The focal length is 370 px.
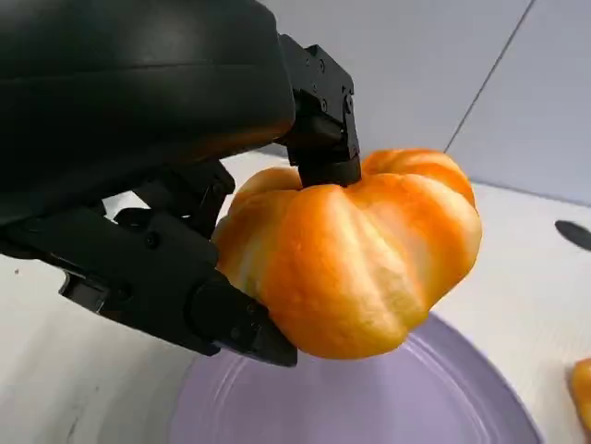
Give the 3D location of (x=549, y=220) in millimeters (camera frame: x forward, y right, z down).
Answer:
(454, 315, -4)

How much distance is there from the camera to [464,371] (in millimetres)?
235

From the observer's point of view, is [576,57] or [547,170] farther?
[547,170]

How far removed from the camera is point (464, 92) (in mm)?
399

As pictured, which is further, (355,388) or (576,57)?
(576,57)

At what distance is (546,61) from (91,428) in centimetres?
49.7

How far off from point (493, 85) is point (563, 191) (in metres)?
0.203

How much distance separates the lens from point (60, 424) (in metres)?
0.178

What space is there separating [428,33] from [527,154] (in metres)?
0.206

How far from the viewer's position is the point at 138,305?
0.079 meters

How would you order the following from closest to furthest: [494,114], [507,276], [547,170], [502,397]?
[502,397]
[507,276]
[494,114]
[547,170]

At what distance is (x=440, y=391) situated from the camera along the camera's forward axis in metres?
0.229

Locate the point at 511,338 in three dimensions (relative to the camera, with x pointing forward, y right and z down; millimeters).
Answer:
(288, 169, 92)

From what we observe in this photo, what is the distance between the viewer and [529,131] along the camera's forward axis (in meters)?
0.430

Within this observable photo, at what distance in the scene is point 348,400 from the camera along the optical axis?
214 mm

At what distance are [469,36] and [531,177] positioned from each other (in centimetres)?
21.2

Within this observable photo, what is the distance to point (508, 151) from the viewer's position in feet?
1.464
